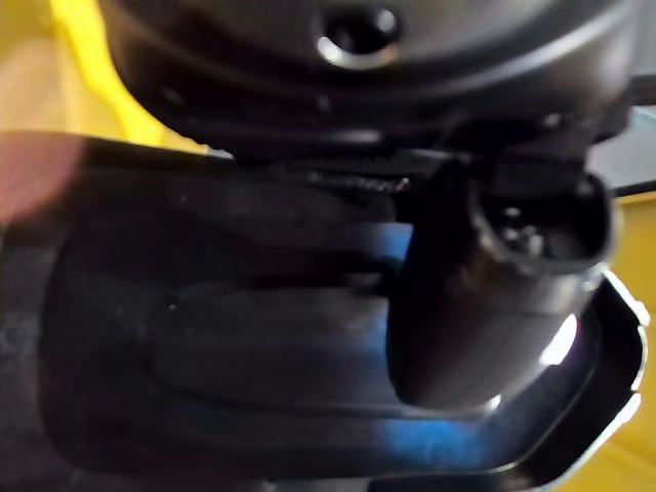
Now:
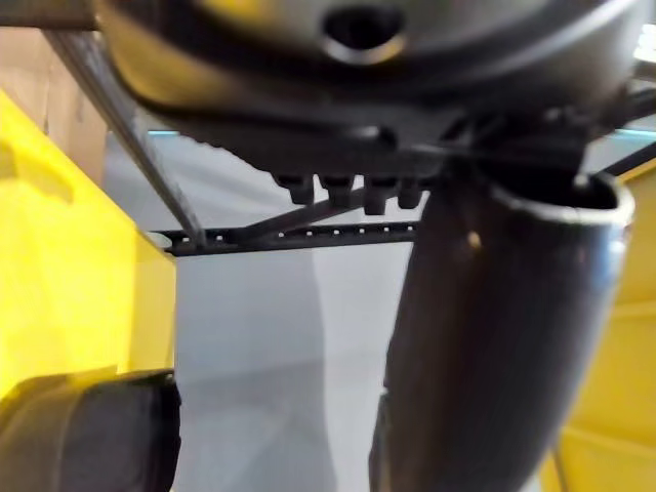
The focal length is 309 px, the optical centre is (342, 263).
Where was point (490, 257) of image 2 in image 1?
on the gripper
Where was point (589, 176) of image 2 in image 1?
on the gripper
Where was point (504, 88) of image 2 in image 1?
on the gripper
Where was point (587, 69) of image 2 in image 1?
on the gripper
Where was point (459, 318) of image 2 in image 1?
on the gripper
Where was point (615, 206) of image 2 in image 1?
on the gripper
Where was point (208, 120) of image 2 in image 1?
on the gripper
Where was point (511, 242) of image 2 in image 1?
on the gripper
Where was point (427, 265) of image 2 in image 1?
on the gripper
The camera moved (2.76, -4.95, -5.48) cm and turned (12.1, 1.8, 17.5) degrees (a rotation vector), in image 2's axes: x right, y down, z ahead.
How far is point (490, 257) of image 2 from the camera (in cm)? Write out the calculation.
Same point in image 1: it moves with the camera, so can't triangulate
Estimated depth: about 5.0 cm
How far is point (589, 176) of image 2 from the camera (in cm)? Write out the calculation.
Same point in image 1: it moves with the camera, so can't triangulate
Estimated depth: about 5.3 cm
